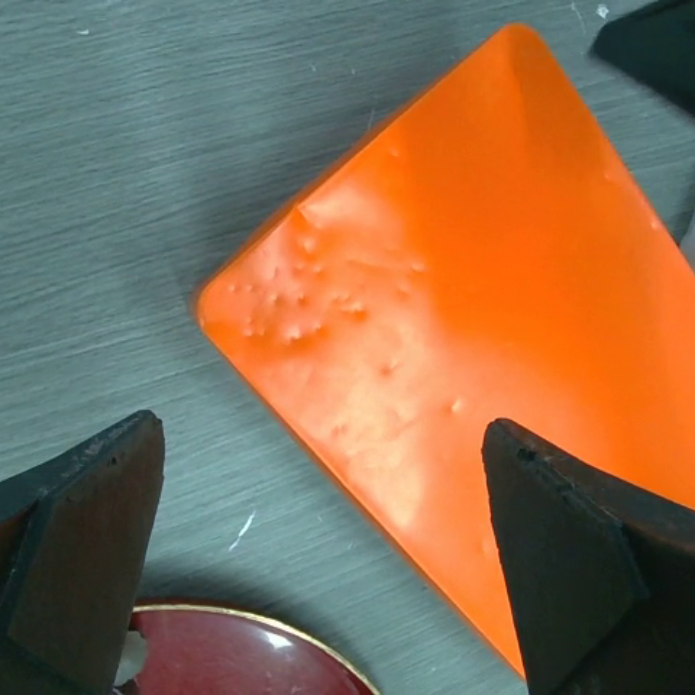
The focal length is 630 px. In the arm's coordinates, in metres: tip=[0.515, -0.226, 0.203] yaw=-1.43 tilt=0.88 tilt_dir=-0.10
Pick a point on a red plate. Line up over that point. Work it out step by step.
Red plate: at (222, 650)
Where the gripper would land: (251, 387)
Gap right in the image ~ -0.006 m
Gap up in the image ~ -0.147 m
Image right, in the arm's axes = (cos(yaw), sin(yaw)) = (cos(-1.43), sin(-1.43)) = (0.140, -0.990)
Image up, in the arm's axes = (-sin(yaw), cos(yaw)) = (0.990, 0.140)
Move = gap right * image right + gap up * image up = -0.006 * (0.140, -0.990) + (-0.147) * (0.990, 0.140) = (-0.146, -0.015) m
Target = tip + move = (0.515, -0.226) + (-0.146, -0.015) = (0.369, -0.241) m
Length of the move = sqrt((-0.146)**2 + (-0.015)**2) = 0.147 m
Lined up before moving (within 0.02 m)? 0.147 >= 0.02, so no
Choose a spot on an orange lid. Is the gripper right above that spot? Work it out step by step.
Orange lid: at (465, 290)
Where the gripper would land: (251, 387)
Gap right in the image ~ 0.094 m
Gap up in the image ~ 0.040 m
Image right, in the arm's axes = (cos(yaw), sin(yaw)) = (cos(-1.43), sin(-1.43)) = (0.140, -0.990)
Image up, in the arm's axes = (-sin(yaw), cos(yaw)) = (0.990, 0.140)
Move = gap right * image right + gap up * image up = 0.094 * (0.140, -0.990) + 0.040 * (0.990, 0.140) = (0.053, -0.087) m
Target = tip + move = (0.515, -0.226) + (0.053, -0.087) = (0.568, -0.313) m
Length of the move = sqrt(0.053**2 + (-0.087)**2) = 0.102 m
Lined up (within 0.02 m)? 0.102 >= 0.02, so no
